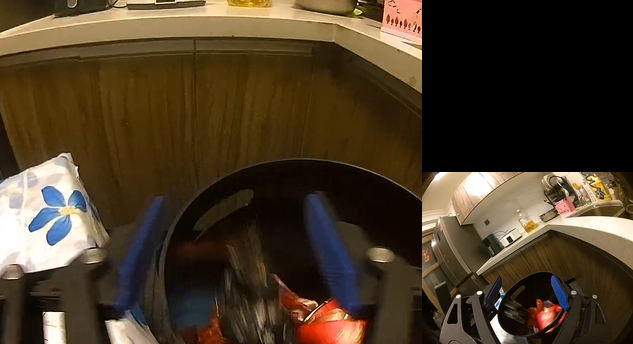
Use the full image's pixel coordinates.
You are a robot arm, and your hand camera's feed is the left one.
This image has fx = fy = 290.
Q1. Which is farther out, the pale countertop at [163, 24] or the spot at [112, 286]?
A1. pale countertop at [163, 24]

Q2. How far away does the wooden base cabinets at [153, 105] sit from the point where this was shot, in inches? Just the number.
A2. 27.5

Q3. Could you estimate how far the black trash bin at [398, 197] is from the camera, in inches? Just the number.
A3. 8.8

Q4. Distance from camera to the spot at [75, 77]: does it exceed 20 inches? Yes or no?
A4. Yes

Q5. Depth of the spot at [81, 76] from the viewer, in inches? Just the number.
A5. 25.3

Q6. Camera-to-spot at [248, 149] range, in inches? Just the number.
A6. 31.2

